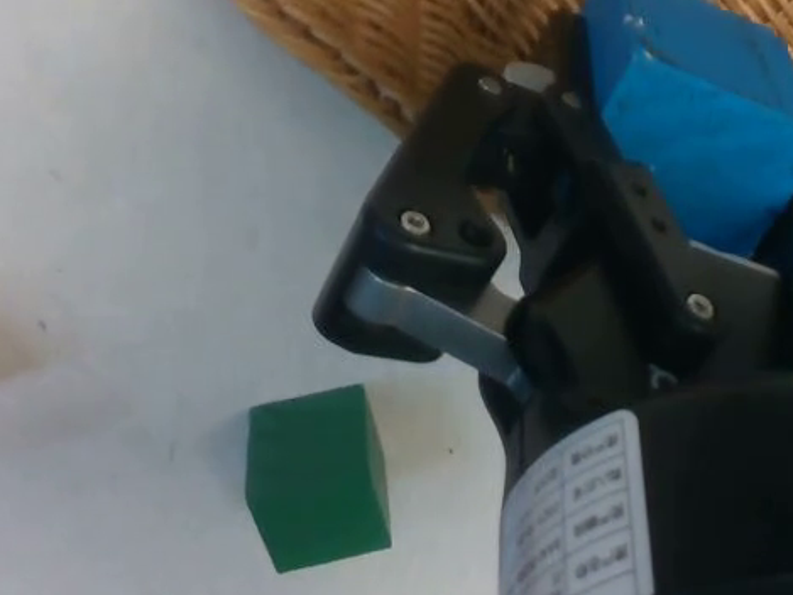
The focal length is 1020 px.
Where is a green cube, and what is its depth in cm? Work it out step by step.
Position in the image: (315, 470)
Edge pixels: (296, 399), (333, 560)
Size in pixels = √((333 − 296)² + (560 − 399)²) = 165 px
Actual size ≈ 6.9 cm
Distance from the camera = focal length × actual size ÷ size in pixels = 1020 × 6.9 ÷ 165 = 42.7 cm
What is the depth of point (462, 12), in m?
0.34
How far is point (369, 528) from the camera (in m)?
0.43
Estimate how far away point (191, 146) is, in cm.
36.2
